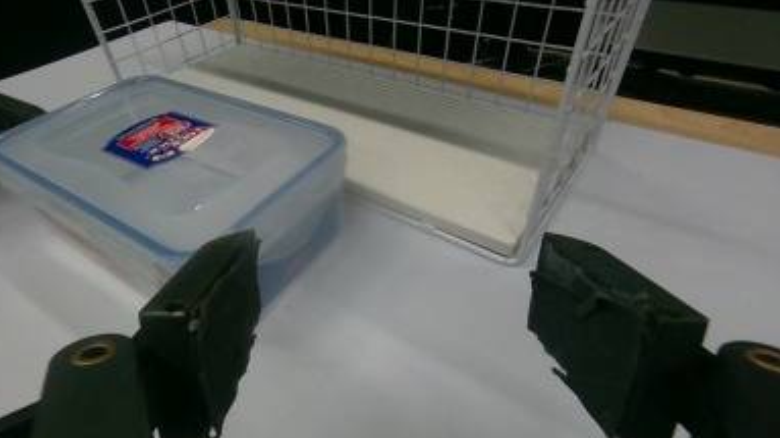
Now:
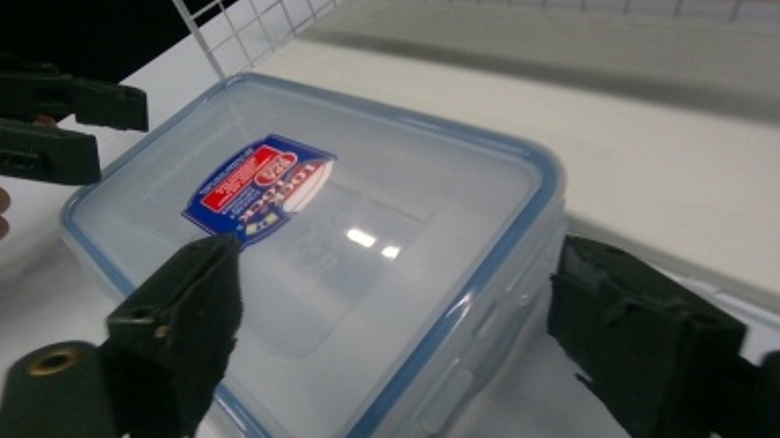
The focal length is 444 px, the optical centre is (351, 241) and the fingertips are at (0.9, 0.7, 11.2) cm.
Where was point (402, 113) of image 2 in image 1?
[261, 108]
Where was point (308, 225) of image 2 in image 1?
[195, 157]
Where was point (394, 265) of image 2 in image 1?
[248, 179]
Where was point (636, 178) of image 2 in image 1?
[401, 169]
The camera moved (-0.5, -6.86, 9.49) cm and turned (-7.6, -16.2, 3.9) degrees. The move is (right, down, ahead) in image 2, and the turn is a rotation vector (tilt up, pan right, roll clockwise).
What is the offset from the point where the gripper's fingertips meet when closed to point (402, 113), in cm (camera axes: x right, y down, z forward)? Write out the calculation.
Match in image 1: (261, 108)
Lens distortion: small
With the camera's turn undone = (261, 108) rotated by (7.6, 16.2, -3.9) degrees = (375, 46)
Disparity in y = 46 - 113 = -67 px
Pixels from centre = 46 - 241 = -195 px
Depth = (focal length * move down - pixels from centre * move ahead) / disparity = (444 * (-6.86) - (-195) * 9.49) / (-67) = (-3045.84 - (-1850.55)) / (-67) = -1195.29 / (-67) = 17.8 cm
Right of the camera = (x - centre x) * depth / focal length = (402 - 351) * 17.8 / 444 = 2.0 cm
Down from the camera = (y - centre y) * depth / focal length = (113 - 241) * 17.8 / 444 = -5.1 cm
From the fingertips = (right, down, depth) - fingertips = (2.0, -5.1, 17.8) - (0.9, 0.7, 11.2) = (1.1, -5.8, 6.6) cm
If I closed now, would that point be between the fingertips? no
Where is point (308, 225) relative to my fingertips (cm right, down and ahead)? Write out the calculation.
Match in image 1: (195, 157)
Lens distortion: small
With the camera's turn undone = (195, 157) rotated by (7.6, 16.2, -3.9) degrees = (317, 107)
Disparity in y = 107 - 225 = -118 px
Pixels from centre = 107 - 241 = -134 px
Depth = (focal length * move down - pixels from centre * move ahead) / disparity = (444 * (-6.86) - (-134) * 9.49) / (-118) = (-3045.84 - (-1271.66)) / (-118) = -1774.18 / (-118) = 15.0 cm
Right of the camera = (x - centre x) * depth / focal length = (308 - 351) * 15.0 / 444 = -1.5 cm
Down from the camera = (y - centre y) * depth / focal length = (225 - 241) * 15.0 / 444 = -0.5 cm
From the fingertips = (right, down, depth) - fingertips = (-1.5, -0.5, 15.0) - (0.9, 0.7, 11.2) = (-2.4, -1.2, 3.8) cm
If I closed now, would that point be between the fingertips? no
